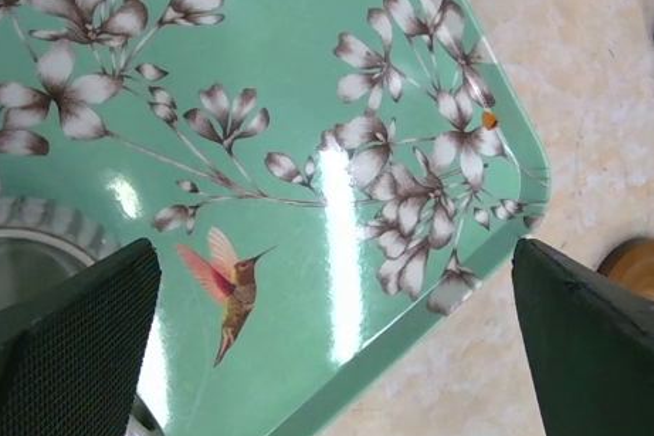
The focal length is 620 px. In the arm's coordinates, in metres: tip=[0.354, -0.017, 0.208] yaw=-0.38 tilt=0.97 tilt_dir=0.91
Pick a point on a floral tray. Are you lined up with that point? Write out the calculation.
Floral tray: pixel (155, 51)
Spot straight below the gripper: (200, 227)
Error right in the picture ≈ -0.025 m
Error up in the picture ≈ 0.089 m
Picture right, in the arm's axes = (cos(yaw), sin(yaw)) = (cos(-0.38), sin(-0.38)) = (0.929, -0.371)
Picture up, in the arm's axes = (-sin(yaw), cos(yaw)) = (0.371, 0.929)
Move = error right * picture right + error up * picture up = -0.025 * (0.929, -0.371) + 0.089 * (0.371, 0.929) = (0.010, 0.092) m
New position = tip + move = (0.354, -0.017) + (0.010, 0.092) = (0.364, 0.075) m
Distance to move = sqrt(0.010^2 + 0.092^2) = 0.093 m
Lined up (within 0.02 m)? 0.093 >= 0.02, so no
